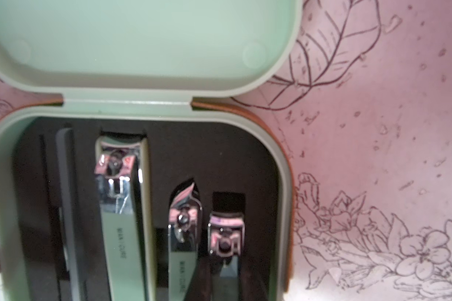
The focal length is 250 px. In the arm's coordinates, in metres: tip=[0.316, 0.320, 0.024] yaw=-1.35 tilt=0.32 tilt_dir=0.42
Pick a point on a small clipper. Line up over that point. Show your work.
Small clipper: pixel (225, 235)
Spot straight below the gripper: (226, 272)
Offset right in the picture: about 0.000 m
Offset up in the picture: about 0.016 m
Picture right, in the arm's axes = (cos(yaw), sin(yaw)) = (cos(-1.35), sin(-1.35)) = (0.219, -0.976)
Picture up, in the arm's axes = (-sin(yaw), cos(yaw)) = (0.976, 0.219)
Move = offset right * picture right + offset up * picture up = 0.000 * (0.219, -0.976) + 0.016 * (0.976, 0.219) = (0.016, 0.004) m
New position = tip + move = (0.316, 0.320) + (0.016, 0.004) = (0.332, 0.324) m
Distance to move = sqrt(0.016^2 + 0.004^2) = 0.016 m
Lined up before moving (within 0.02 m)? 0.016 < 0.02, so yes
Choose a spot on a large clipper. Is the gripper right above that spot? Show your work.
Large clipper: pixel (124, 239)
Spot straight below the gripper: (226, 272)
Offset right in the picture: about -0.037 m
Offset up in the picture: about 0.013 m
Picture right, in the arm's axes = (cos(yaw), sin(yaw)) = (cos(-1.35), sin(-1.35)) = (0.219, -0.976)
Picture up, in the arm's axes = (-sin(yaw), cos(yaw)) = (0.976, 0.219)
Move = offset right * picture right + offset up * picture up = -0.037 * (0.219, -0.976) + 0.013 * (0.976, 0.219) = (0.005, 0.039) m
New position = tip + move = (0.316, 0.320) + (0.005, 0.039) = (0.321, 0.359) m
Distance to move = sqrt(0.005^2 + 0.039^2) = 0.039 m
Lined up (within 0.02 m)? 0.039 >= 0.02, so no
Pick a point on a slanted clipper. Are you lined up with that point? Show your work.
Slanted clipper: pixel (183, 239)
Spot straight below the gripper: (226, 272)
Offset right in the picture: about -0.015 m
Offset up in the picture: about 0.015 m
Picture right, in the arm's axes = (cos(yaw), sin(yaw)) = (cos(-1.35), sin(-1.35)) = (0.219, -0.976)
Picture up, in the arm's axes = (-sin(yaw), cos(yaw)) = (0.976, 0.219)
Move = offset right * picture right + offset up * picture up = -0.015 * (0.219, -0.976) + 0.015 * (0.976, 0.219) = (0.011, 0.018) m
New position = tip + move = (0.316, 0.320) + (0.011, 0.018) = (0.327, 0.338) m
Distance to move = sqrt(0.011^2 + 0.018^2) = 0.021 m
Lined up (within 0.02 m)? 0.021 >= 0.02, so no
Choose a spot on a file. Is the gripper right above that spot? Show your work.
File: pixel (69, 221)
Spot straight below the gripper: (226, 272)
Offset right in the picture: about -0.059 m
Offset up in the picture: about 0.018 m
Picture right, in the arm's axes = (cos(yaw), sin(yaw)) = (cos(-1.35), sin(-1.35)) = (0.219, -0.976)
Picture up, in the arm's axes = (-sin(yaw), cos(yaw)) = (0.976, 0.219)
Move = offset right * picture right + offset up * picture up = -0.059 * (0.219, -0.976) + 0.018 * (0.976, 0.219) = (0.005, 0.062) m
New position = tip + move = (0.316, 0.320) + (0.005, 0.062) = (0.321, 0.382) m
Distance to move = sqrt(0.005^2 + 0.062^2) = 0.062 m
Lined up (within 0.02 m)? 0.062 >= 0.02, so no
